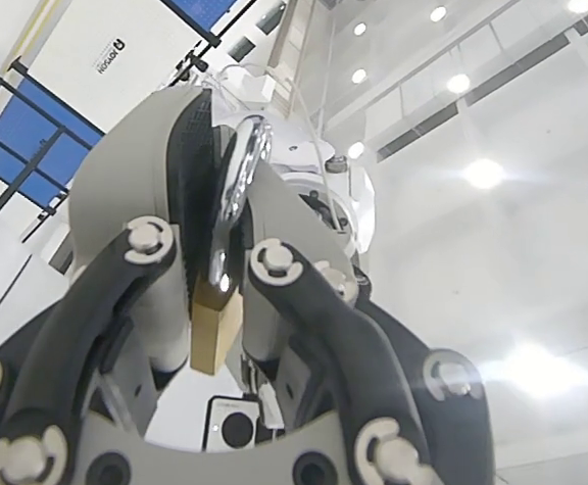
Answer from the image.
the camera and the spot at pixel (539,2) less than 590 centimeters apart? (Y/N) N
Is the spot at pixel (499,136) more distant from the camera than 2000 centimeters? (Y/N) N
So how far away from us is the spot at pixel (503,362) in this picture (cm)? 843.4
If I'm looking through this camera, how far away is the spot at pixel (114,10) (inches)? 137.7
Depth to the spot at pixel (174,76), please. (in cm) 388.4
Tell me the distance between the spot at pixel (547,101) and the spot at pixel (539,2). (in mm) 2256
